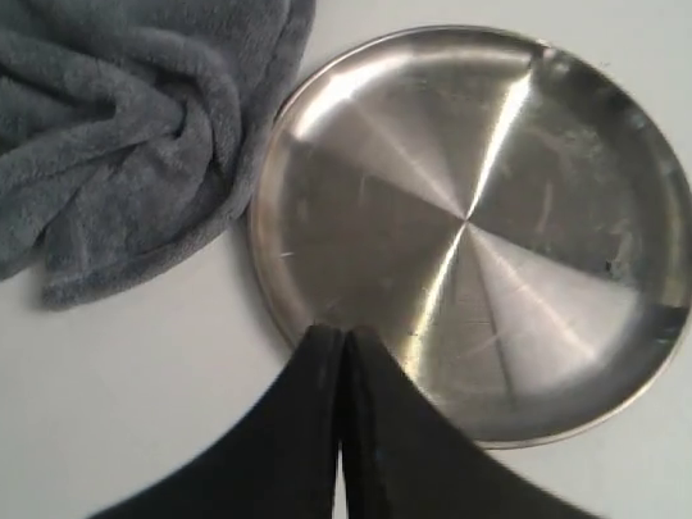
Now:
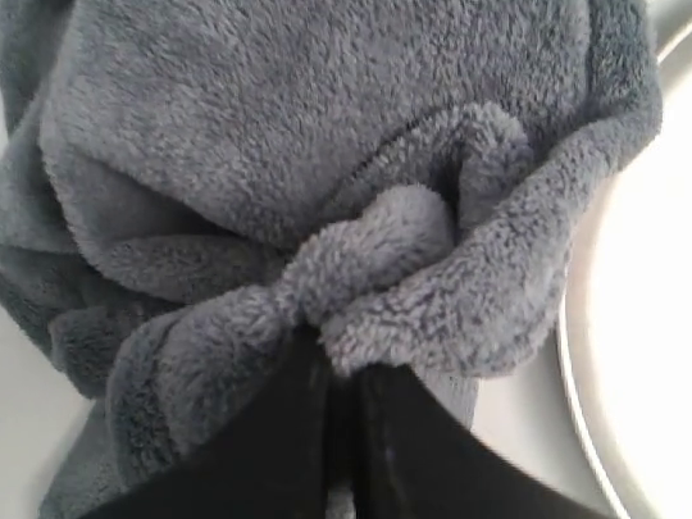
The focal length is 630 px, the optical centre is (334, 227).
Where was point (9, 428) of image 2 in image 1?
out of view
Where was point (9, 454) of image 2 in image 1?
out of view
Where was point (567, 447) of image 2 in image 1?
[238, 253]
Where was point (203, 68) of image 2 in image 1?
out of view
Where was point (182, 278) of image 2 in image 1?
[36, 62]
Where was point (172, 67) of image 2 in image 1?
out of view
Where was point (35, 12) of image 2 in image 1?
out of view
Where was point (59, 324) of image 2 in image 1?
out of view
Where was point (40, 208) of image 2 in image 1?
out of view
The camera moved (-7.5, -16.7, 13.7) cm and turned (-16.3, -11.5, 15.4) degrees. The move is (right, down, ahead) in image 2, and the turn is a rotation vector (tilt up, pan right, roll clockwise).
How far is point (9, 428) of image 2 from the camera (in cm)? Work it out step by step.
Same point in image 1: out of view, so can't triangulate
Estimated depth ≈ 28.6 cm
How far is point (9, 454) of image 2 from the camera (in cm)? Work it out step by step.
Same point in image 1: out of view, so can't triangulate
Estimated depth ≈ 28.5 cm
